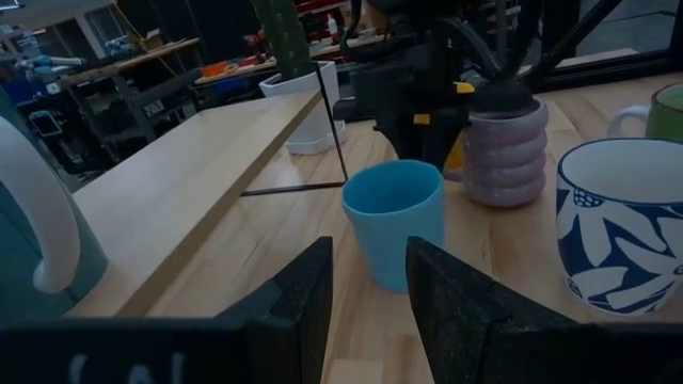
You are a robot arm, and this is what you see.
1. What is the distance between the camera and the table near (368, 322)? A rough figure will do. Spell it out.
Three hundred two millimetres.
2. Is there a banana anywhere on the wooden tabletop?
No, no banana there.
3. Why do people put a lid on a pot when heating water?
A lid traps heat and steam so the water boils sooner.
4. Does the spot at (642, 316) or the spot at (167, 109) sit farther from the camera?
The spot at (167, 109).
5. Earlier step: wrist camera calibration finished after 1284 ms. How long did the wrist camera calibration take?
The calibration took 1284 ms.
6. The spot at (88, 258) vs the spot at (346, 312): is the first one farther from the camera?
No.
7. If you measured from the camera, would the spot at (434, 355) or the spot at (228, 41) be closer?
The spot at (434, 355).
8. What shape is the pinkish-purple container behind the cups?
It's rounded, with stacked bulging rings up its side.
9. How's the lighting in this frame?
Dim, fairly dark overall.
